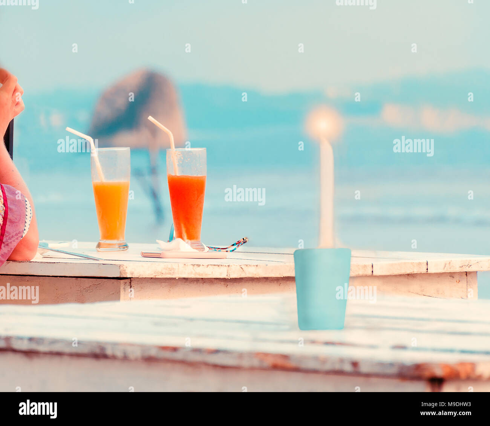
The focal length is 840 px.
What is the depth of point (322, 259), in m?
0.857
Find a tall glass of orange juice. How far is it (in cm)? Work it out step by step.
Pixel: (111, 196)
Opposite edges: (111, 148), (111, 251)
Size in the image = 251 - 148 = 103 px
Real size ≈ 18.6 cm
Distance = focal length * real size / size in the image = 840 * 18.6 / 103 = 151.7 cm
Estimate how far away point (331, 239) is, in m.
0.859
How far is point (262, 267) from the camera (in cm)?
134.0
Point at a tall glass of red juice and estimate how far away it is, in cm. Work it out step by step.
Pixel: (187, 192)
Opposite edges: (184, 148), (193, 248)
Size in the image = sqrt((193 - 184)^2 + (248 - 148)^2) = 100 px
Real size ≈ 17.9 cm
Distance = focal length * real size / size in the image = 840 * 17.9 / 100 = 150.4 cm
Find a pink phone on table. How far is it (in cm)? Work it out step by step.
Pixel: (186, 254)
Opposite edges: (141, 254), (226, 255)
Size in the image = sqrt((226 - 141)^2 + (255 - 254)^2) = 85 px
Real size ≈ 14.2 cm
Distance = focal length * real size / size in the image = 840 * 14.2 / 85 = 140.3 cm
